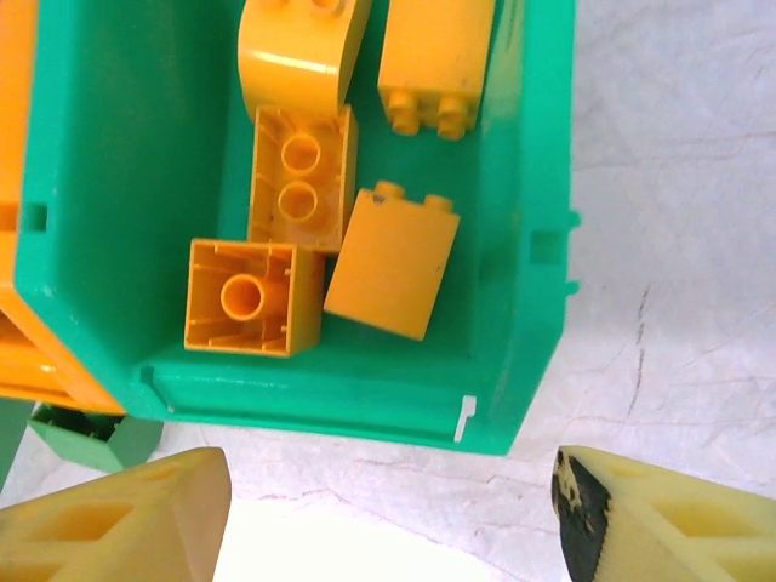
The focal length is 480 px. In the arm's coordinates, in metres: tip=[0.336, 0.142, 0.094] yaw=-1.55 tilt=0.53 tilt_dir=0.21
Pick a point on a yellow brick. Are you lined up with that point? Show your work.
Yellow brick: pixel (297, 45)
Going straight down, the gripper lands at: (406, 423)
Gap right in the picture ≈ -0.030 m
Gap up in the picture ≈ 0.111 m
Picture right, in the arm's axes = (cos(yaw), sin(yaw)) = (cos(-1.55), sin(-1.55)) = (0.021, -1.000)
Picture up, in the arm's axes = (-sin(yaw), cos(yaw)) = (1.000, 0.021)
Move = gap right * picture right + gap up * picture up = -0.030 * (0.021, -1.000) + 0.111 * (1.000, 0.021) = (0.110, 0.032) m
Target = tip + move = (0.336, 0.142) + (0.110, 0.032) = (0.446, 0.174) m
Distance to move = sqrt(0.110^2 + 0.032^2) = 0.115 m
Lined up (within 0.02 m)? 0.115 >= 0.02, so no
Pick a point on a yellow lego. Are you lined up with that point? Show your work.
Yellow lego: pixel (392, 261)
Going straight down, the gripper lands at: (406, 423)
Gap right in the picture ≈ -0.003 m
Gap up in the picture ≈ 0.047 m
Picture right, in the arm's axes = (cos(yaw), sin(yaw)) = (cos(-1.55), sin(-1.55)) = (0.021, -1.000)
Picture up, in the arm's axes = (-sin(yaw), cos(yaw)) = (1.000, 0.021)
Move = gap right * picture right + gap up * picture up = -0.003 * (0.021, -1.000) + 0.047 * (1.000, 0.021) = (0.047, 0.004) m
Target = tip + move = (0.336, 0.142) + (0.047, 0.004) = (0.383, 0.146) m
Distance to move = sqrt(0.047^2 + 0.004^2) = 0.047 m
Lined up (within 0.02 m)? 0.047 >= 0.02, so no
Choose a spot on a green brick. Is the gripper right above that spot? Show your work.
Green brick: pixel (106, 443)
Going straight down, the gripper lands at: (406, 423)
Gap right in the picture ≈ -0.100 m
Gap up in the picture ≈ -0.011 m
Picture right, in the arm's axes = (cos(yaw), sin(yaw)) = (cos(-1.55), sin(-1.55)) = (0.021, -1.000)
Picture up, in the arm's axes = (-sin(yaw), cos(yaw)) = (1.000, 0.021)
Move = gap right * picture right + gap up * picture up = -0.100 * (0.021, -1.000) + (-0.011) * (1.000, 0.021) = (-0.013, 0.100) m
Target = tip + move = (0.336, 0.142) + (-0.013, 0.100) = (0.323, 0.242) m
Distance to move = sqrt((-0.013)^2 + 0.100^2) = 0.101 m
Lined up (within 0.02 m)? 0.101 >= 0.02, so no
